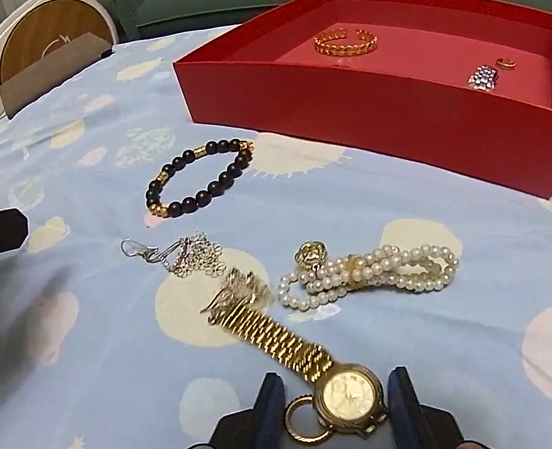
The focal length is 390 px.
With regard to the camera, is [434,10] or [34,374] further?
[434,10]

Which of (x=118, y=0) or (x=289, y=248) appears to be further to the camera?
(x=118, y=0)

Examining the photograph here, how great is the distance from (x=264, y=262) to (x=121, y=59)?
1.556 ft

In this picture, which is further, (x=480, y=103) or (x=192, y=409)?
(x=480, y=103)

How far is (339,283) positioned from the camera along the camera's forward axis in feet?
0.457

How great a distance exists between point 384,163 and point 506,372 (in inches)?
4.87

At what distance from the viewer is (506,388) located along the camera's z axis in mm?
103

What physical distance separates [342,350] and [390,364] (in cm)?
1.8

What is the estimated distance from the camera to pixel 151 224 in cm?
20.3

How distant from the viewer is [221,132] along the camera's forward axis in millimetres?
254

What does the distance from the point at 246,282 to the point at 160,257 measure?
51mm

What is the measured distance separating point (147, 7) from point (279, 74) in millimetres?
1249

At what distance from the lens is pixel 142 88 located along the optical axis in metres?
0.368

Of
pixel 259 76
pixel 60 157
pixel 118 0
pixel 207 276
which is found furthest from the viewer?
pixel 118 0

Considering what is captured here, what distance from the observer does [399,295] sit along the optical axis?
0.457 ft

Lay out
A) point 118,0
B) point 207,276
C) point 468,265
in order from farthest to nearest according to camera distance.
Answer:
point 118,0, point 207,276, point 468,265

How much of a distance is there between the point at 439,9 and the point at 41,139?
430 mm

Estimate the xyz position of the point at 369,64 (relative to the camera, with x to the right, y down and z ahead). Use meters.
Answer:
(0.073, -0.136, 0.297)

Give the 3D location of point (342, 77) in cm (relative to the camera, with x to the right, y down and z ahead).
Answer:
(3.1, -7.4, 18.2)

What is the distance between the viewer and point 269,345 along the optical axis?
135 millimetres

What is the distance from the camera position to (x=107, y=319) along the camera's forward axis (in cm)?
16.3

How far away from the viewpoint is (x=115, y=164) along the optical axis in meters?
0.264

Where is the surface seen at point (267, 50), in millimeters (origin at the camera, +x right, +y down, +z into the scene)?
(-11, -154, 317)
